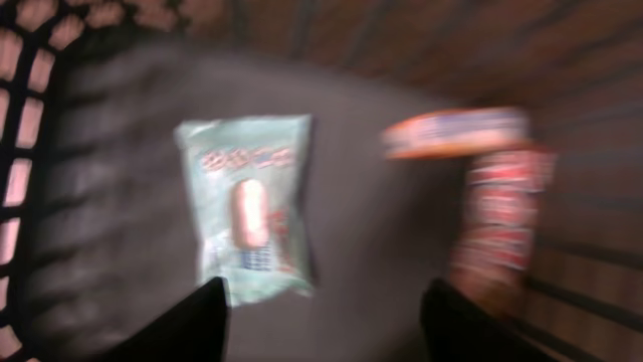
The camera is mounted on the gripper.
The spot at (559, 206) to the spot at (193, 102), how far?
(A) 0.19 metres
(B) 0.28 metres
B

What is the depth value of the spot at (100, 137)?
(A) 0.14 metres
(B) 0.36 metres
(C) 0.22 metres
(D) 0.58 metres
C

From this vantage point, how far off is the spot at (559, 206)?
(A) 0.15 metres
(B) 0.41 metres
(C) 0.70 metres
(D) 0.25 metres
D

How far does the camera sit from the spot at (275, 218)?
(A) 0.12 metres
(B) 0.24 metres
B

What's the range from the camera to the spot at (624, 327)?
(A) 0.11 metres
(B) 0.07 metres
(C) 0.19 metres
C

